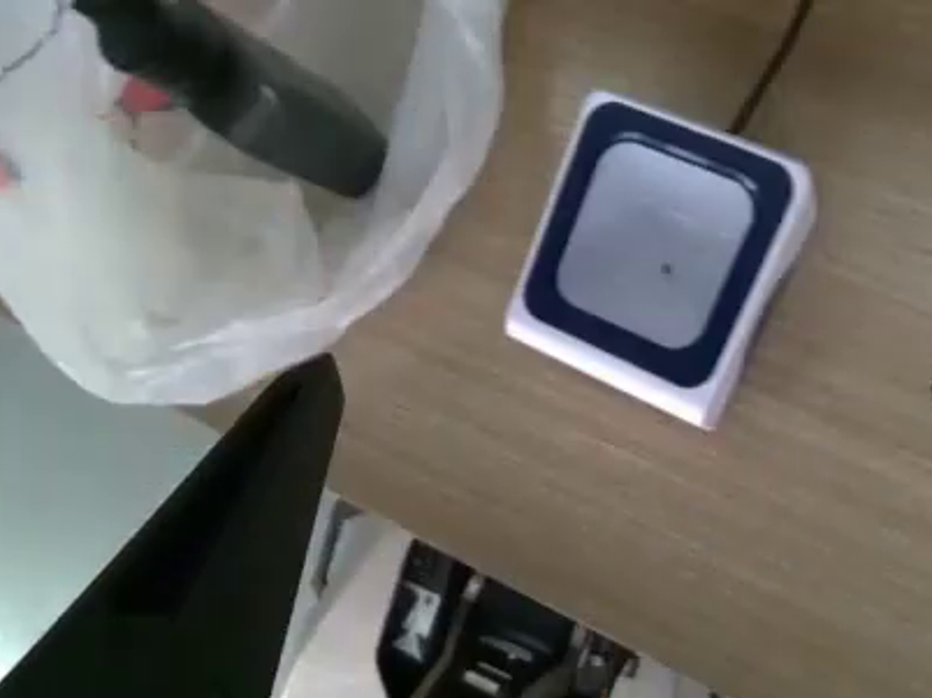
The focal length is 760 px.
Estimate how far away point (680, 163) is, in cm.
26.9
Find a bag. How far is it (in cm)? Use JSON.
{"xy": [184, 256], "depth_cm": 38.9}
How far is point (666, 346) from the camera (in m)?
0.28
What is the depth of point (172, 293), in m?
0.38
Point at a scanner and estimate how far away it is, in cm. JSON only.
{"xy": [661, 256], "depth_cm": 27.5}
